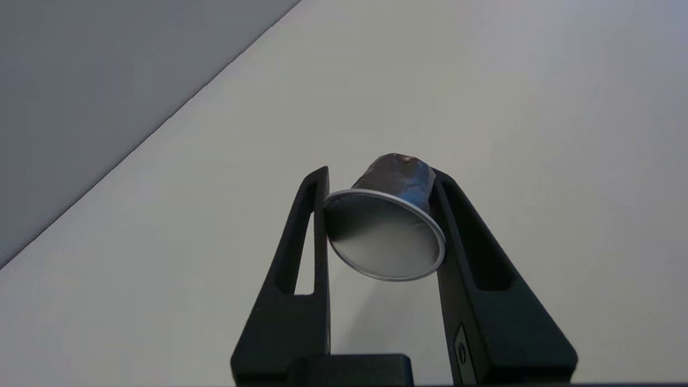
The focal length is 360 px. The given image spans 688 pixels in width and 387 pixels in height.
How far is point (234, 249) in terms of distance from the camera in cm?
21.7

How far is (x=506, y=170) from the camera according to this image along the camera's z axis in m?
0.229

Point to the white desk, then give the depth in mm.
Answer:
[549,131], 242 mm

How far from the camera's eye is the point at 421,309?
0.190 meters

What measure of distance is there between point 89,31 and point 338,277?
0.642ft

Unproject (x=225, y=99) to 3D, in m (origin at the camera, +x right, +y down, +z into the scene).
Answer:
(-0.092, -0.073, 0.283)

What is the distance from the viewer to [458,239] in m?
0.089

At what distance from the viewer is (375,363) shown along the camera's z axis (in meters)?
0.058

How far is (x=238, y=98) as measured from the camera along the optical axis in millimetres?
282

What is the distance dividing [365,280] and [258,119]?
0.145 m

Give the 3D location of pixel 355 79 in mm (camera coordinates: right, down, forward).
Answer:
(9, -90, 284)

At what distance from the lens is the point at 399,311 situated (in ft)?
0.625

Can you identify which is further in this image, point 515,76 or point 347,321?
point 515,76

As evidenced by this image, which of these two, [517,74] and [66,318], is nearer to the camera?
[66,318]

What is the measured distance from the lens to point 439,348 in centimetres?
17.9

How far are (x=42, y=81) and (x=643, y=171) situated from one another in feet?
1.163

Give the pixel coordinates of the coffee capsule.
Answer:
(389,228)

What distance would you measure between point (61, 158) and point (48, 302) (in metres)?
0.085

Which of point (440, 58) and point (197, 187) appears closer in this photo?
point (197, 187)
